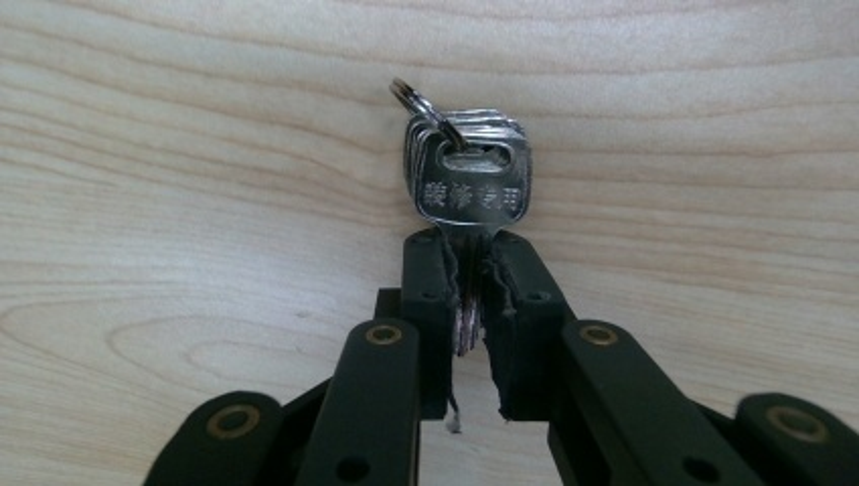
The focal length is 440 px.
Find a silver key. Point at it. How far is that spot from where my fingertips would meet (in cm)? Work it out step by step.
Where the fingertips would meet: at (463, 268), depth ≈ 11.2 cm
Silver key: at (466, 177), depth ≈ 7.9 cm
Ahead = object depth − fingertip depth = 7.9 − 11.2 = -3.3 cm
Right of the fingertips ≈ -0.2 cm
Down from the fingertips ≈ -1.8 cm
Distance = √(ahead² + right² + down²) = √((-3.3)² + (-0.2)² + (-1.8)²) = 3.8 cm
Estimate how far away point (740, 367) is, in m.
0.114
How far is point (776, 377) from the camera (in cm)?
11.4
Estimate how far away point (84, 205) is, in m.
0.105
